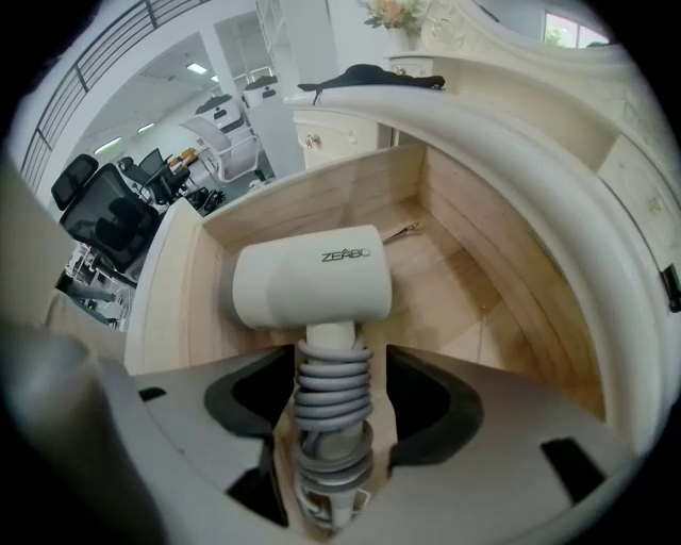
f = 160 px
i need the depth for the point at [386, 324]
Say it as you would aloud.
One hundred thirty-five millimetres.
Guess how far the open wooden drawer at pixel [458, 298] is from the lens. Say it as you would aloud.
One hundred thirty-six millimetres.
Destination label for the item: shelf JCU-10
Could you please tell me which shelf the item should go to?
The item should go to shelf JCU-10.
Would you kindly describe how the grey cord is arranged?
The grey cord is coiled around the handle.
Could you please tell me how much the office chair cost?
I can't tell from the photo.
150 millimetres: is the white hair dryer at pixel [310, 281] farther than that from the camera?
No.
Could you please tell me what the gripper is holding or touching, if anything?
The gripper's jaws are on either side of the hair dryer's cord-wrapped handle, but it isn't clear whether they are touching it.
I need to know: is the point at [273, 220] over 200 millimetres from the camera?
No.
